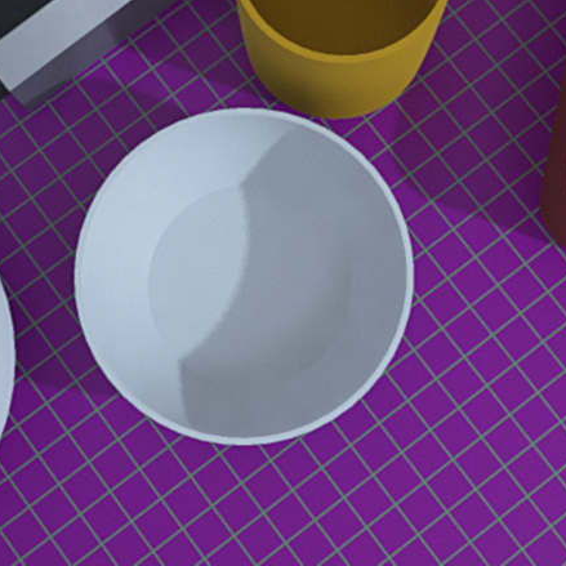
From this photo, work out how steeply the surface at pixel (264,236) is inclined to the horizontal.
0°
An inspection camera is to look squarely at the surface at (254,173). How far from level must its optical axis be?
39°
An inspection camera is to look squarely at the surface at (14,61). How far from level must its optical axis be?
90°
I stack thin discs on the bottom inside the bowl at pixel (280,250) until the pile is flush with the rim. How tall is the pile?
2.8cm
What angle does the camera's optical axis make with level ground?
84°
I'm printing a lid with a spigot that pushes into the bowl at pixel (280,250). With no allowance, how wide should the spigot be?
8.1cm
